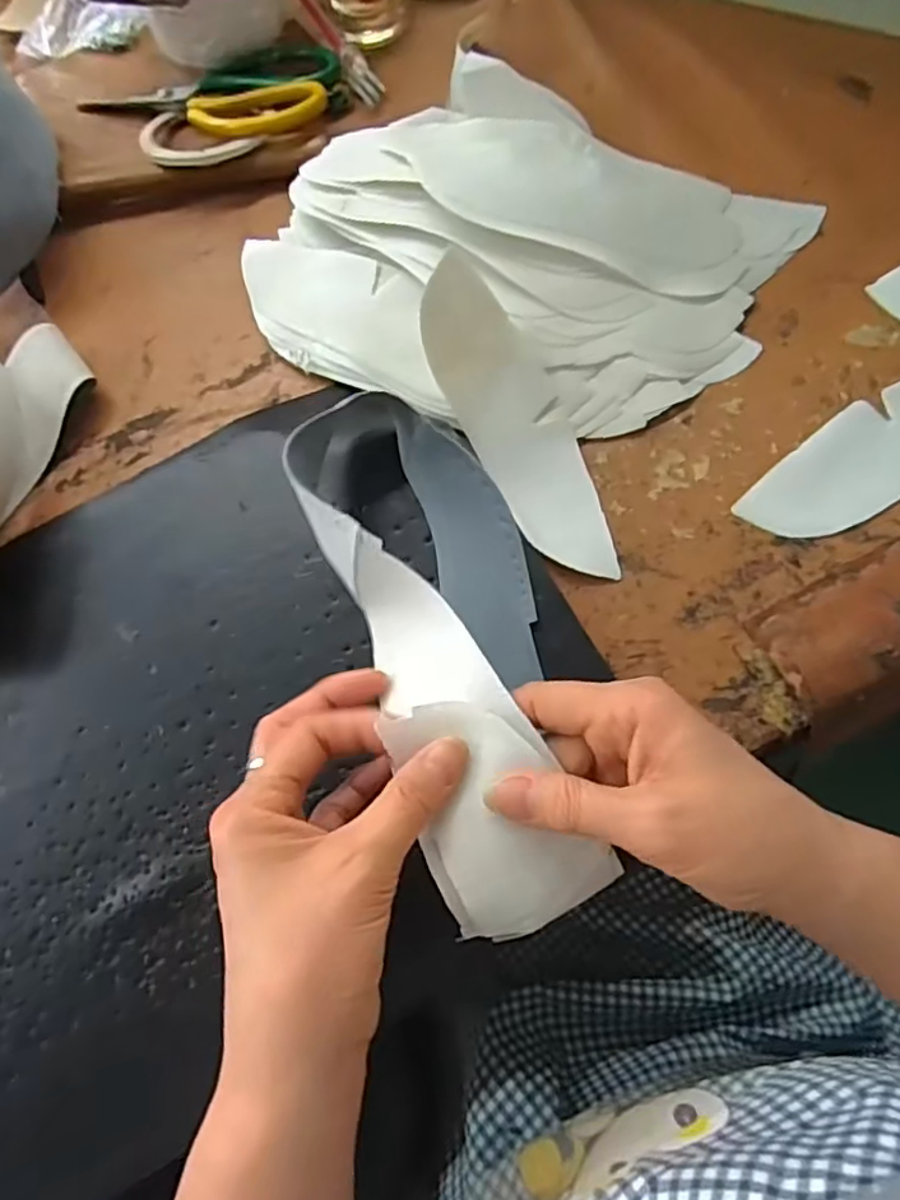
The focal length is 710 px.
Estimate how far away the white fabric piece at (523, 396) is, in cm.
39.8
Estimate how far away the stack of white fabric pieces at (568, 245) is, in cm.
42.7
